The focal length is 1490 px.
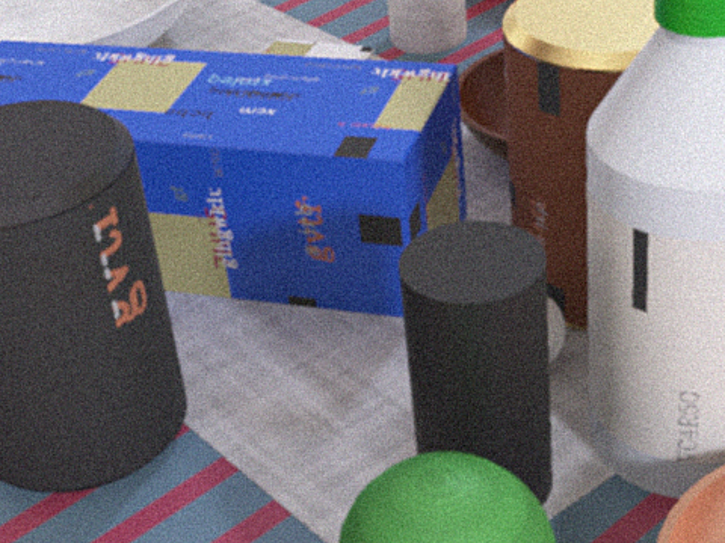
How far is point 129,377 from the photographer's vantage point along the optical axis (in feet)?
1.533

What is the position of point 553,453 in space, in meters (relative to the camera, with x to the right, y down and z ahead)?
(0.061, 0.058, 0.479)

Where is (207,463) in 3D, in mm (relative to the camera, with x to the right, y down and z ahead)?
(-51, 64, 491)

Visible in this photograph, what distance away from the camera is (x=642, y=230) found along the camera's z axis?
41.0 centimetres

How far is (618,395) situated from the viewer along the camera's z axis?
17.72 inches

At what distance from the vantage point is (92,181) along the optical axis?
433 millimetres

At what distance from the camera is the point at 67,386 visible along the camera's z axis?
45.6cm

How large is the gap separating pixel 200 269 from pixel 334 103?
0.267 ft

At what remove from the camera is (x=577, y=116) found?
1.566 ft

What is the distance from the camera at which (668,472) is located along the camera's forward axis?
0.453 m

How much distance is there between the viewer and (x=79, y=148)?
448mm
